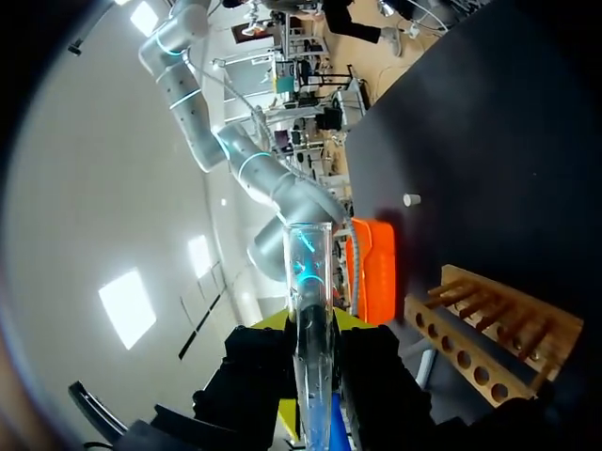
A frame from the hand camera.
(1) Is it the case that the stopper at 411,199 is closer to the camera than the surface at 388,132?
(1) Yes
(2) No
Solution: 1
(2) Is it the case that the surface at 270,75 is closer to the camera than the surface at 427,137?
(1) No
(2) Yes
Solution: 1
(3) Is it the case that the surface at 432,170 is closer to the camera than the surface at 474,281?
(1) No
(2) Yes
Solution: 1
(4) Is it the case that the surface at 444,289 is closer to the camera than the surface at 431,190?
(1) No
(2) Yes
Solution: 2
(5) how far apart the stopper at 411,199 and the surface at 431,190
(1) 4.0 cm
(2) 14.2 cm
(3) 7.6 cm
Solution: 1
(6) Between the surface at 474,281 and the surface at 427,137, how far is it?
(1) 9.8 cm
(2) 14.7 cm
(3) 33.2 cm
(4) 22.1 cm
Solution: 4
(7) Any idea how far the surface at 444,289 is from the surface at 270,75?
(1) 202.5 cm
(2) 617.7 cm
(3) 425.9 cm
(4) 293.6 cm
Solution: 2
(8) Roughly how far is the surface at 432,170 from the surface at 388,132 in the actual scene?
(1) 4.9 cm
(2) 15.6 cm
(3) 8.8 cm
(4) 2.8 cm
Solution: 2
